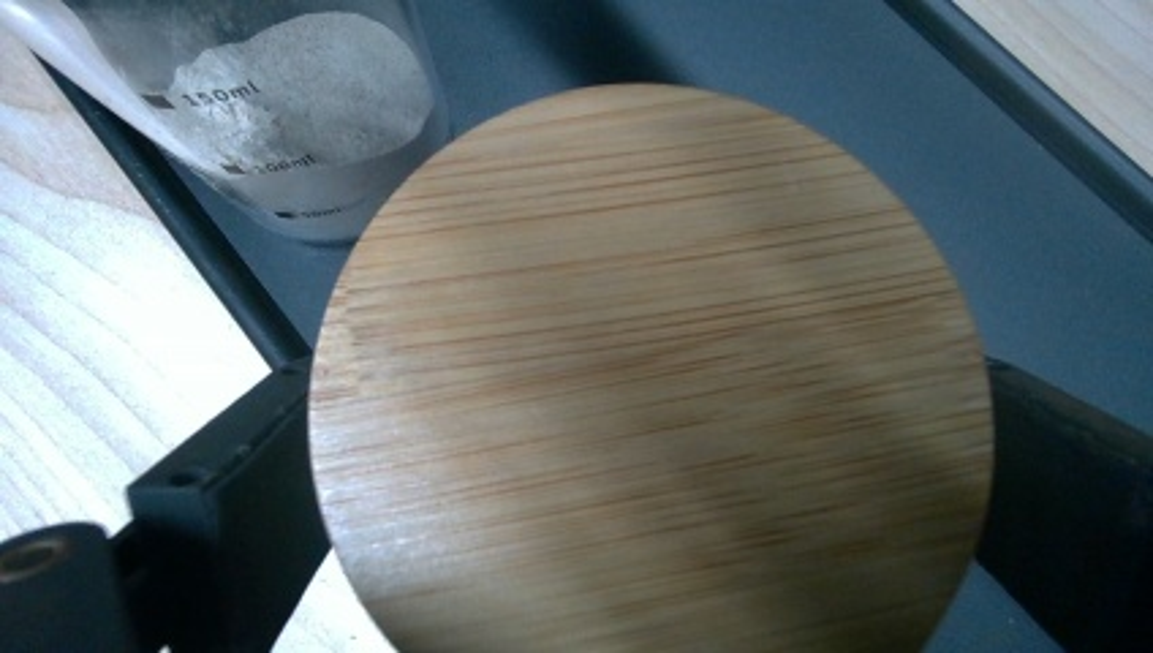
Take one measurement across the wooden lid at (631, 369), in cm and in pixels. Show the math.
Physical size ≈ 6.1 cm
Endpoints: (316, 371), (982, 367)
Apparent size = sqrt((982 - 316)^2 + (371 - 367)^2) = 666 px
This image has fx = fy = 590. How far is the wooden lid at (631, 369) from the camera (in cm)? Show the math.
Distance = focal length * physical size / apparent size = 590 * 6.1 / 666 = 5.4 cm
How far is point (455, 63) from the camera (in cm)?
16.5
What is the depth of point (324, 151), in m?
0.111
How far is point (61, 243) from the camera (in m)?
0.164
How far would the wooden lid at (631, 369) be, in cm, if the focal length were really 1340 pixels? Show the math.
Distance = focal length * physical size / apparent size = 1340 * 6.1 / 666 = 12.3 cm
